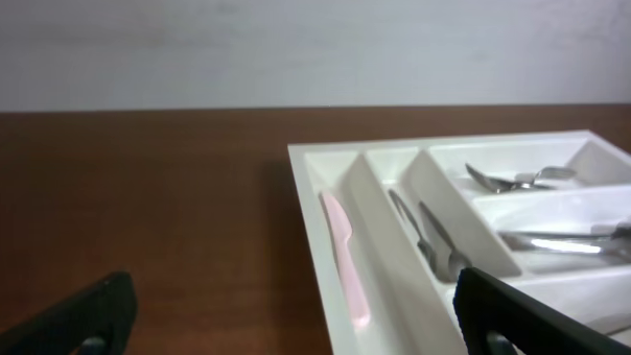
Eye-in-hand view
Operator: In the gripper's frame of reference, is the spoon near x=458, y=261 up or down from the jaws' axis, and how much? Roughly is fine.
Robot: down: 16 cm
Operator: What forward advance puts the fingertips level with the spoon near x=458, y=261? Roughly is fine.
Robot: 20 cm
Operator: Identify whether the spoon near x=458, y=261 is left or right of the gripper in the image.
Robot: right
